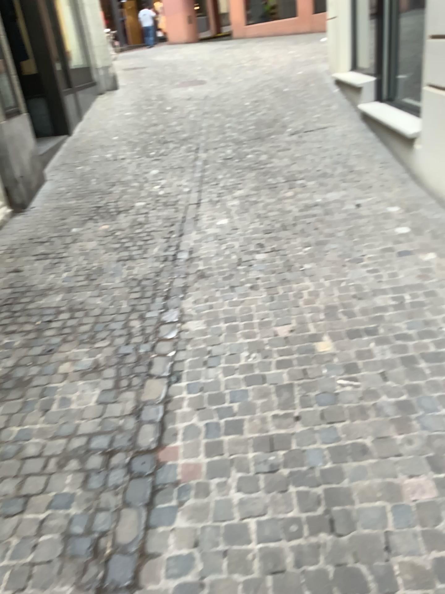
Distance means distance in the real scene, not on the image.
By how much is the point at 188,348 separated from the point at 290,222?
1.93 meters

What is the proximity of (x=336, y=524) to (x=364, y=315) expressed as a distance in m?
1.38

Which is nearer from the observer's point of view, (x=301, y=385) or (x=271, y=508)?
(x=271, y=508)

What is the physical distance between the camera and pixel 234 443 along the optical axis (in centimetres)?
210

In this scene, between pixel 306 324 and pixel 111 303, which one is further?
pixel 111 303

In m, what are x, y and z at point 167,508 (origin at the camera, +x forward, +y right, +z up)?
(1.86, -0.21, -0.83)

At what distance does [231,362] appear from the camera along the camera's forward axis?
8.63 feet

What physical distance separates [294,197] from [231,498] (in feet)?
11.8

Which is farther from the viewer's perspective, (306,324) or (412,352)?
(306,324)

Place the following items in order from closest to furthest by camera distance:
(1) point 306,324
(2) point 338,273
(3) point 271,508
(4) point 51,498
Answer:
(3) point 271,508, (4) point 51,498, (1) point 306,324, (2) point 338,273

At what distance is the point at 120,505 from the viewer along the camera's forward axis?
1.89 m

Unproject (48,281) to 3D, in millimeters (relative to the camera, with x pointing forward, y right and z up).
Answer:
(3906, -1384, 78)

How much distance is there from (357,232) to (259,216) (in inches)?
39.5

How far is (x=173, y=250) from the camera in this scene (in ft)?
13.5

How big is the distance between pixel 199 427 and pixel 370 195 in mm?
3333

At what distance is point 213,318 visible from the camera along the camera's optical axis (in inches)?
121

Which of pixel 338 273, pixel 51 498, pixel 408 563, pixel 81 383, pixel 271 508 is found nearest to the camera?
pixel 408 563

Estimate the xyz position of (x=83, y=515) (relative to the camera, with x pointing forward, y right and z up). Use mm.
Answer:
(1878, -531, -864)

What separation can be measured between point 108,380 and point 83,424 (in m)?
0.34

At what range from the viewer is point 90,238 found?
4.61 meters

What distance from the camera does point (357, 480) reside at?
72.1 inches

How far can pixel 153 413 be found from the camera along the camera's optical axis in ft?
7.70

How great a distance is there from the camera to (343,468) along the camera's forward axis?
1.89m
